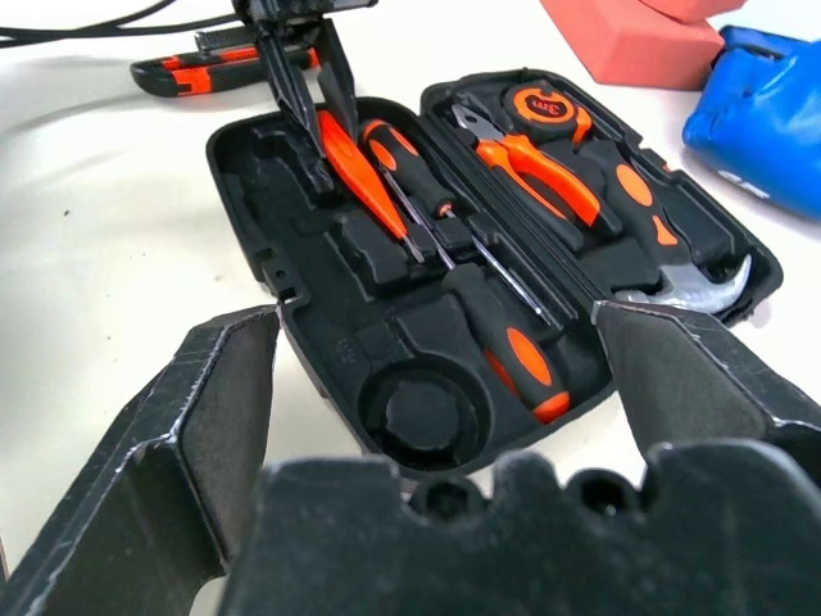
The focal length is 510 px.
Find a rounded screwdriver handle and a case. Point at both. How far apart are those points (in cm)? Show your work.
Rounded screwdriver handle: pixel (511, 345), depth ≈ 24.5 cm
Case: pixel (382, 339), depth ≈ 24.3 cm
Gap across the image ≈ 6.2 cm
Depth gap = 24.5 - 24.3 = 0.2 cm
Total distance = sqrt(gap across the image^2 + depth gap^2) = sqrt(6.2^2 + 0.2^2) = 6.2 cm
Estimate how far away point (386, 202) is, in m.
0.288
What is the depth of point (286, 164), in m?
0.310
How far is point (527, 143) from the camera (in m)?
0.332
